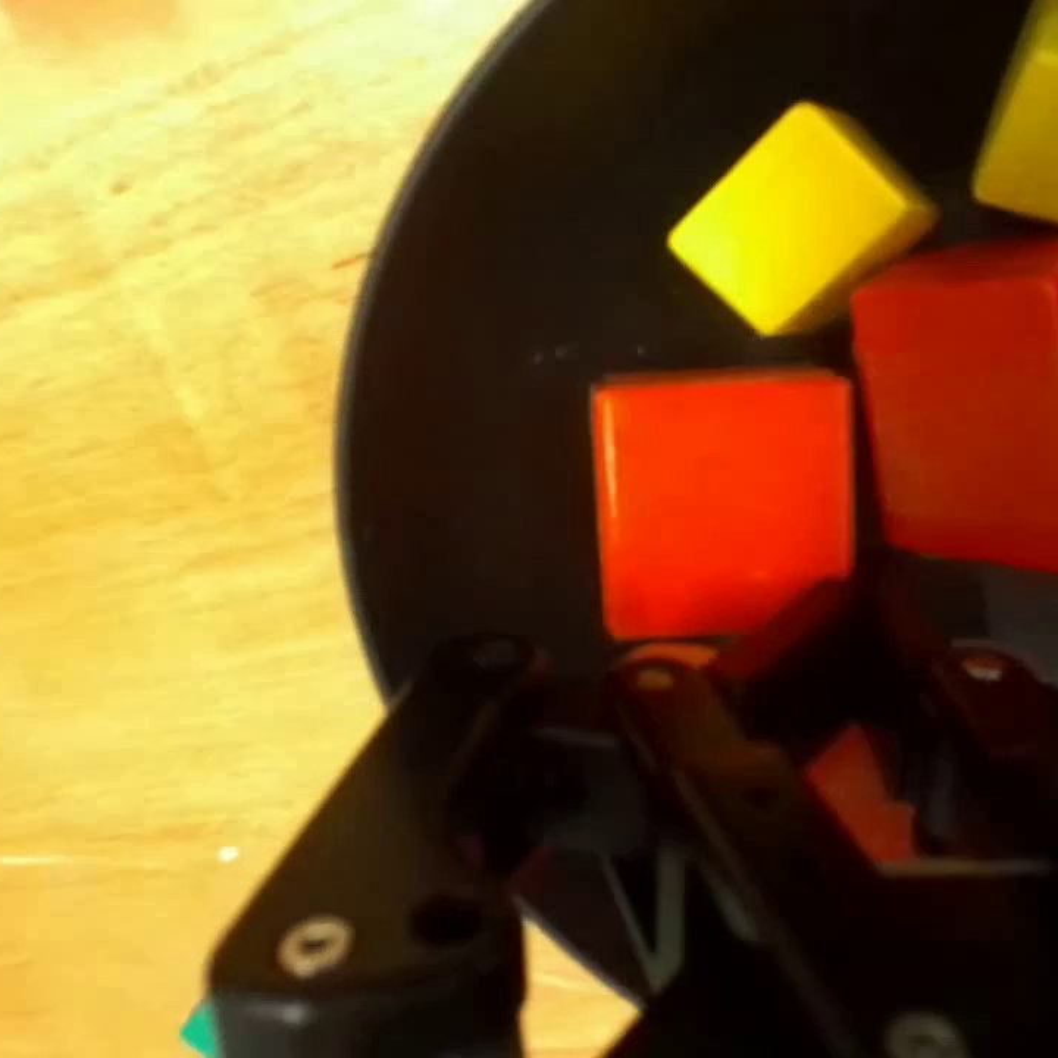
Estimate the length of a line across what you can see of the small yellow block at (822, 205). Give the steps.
True size ≈ 2.7 cm
Edge pixels: (726, 303), (879, 149)
Apparent size = √((879 - 726)² + (303 - 149)²) = 217 px
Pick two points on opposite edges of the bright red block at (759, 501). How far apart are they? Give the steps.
True size ≈ 3.5 cm
Edge pixels: (597, 509), (852, 498)
Apparent size = √((852 - 597)² + (509 - 498)²) = 255 px
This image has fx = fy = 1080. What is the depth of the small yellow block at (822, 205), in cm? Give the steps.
Depth = focal length · true size / apparent size = 1080 · 2.7 / 217 = 13.4 cm
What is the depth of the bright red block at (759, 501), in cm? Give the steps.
Depth = focal length · true size / apparent size = 1080 · 3.5 / 255 = 14.8 cm
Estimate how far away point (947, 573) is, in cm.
17.7
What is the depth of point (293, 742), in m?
0.245
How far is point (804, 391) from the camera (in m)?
0.144
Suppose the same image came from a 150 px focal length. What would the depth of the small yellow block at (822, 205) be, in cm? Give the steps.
Depth = focal length · true size / apparent size = 150 · 2.7 / 217 = 1.9 cm
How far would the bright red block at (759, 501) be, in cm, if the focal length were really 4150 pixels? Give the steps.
Depth = focal length · true size / apparent size = 4150 · 3.5 / 255 = 57.0 cm
